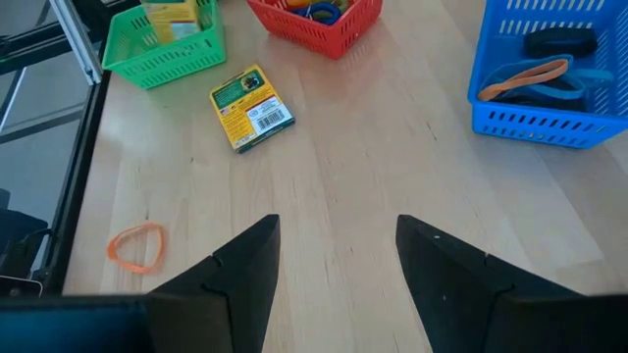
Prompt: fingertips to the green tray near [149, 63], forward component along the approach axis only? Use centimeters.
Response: ~32 cm

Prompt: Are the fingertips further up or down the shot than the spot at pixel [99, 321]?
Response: up

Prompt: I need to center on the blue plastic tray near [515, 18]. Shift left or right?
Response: right

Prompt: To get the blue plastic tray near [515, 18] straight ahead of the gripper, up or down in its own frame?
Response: up

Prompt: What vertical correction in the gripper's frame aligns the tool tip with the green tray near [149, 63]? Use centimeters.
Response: 5 cm up

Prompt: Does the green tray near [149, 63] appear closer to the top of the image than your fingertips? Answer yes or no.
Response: yes

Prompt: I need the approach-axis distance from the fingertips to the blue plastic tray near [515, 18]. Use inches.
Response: ~10 in

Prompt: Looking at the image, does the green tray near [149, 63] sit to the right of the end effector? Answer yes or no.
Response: no

